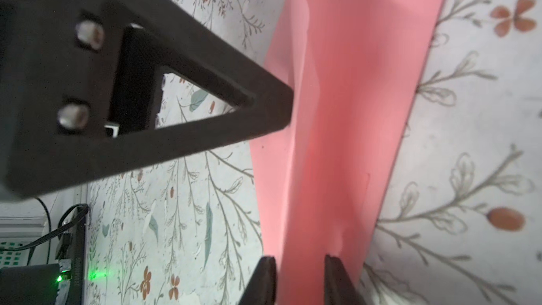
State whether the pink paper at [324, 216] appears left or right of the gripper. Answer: Right.
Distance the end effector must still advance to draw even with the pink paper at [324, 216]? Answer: 0.012 metres.
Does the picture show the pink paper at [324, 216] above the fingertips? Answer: Yes.
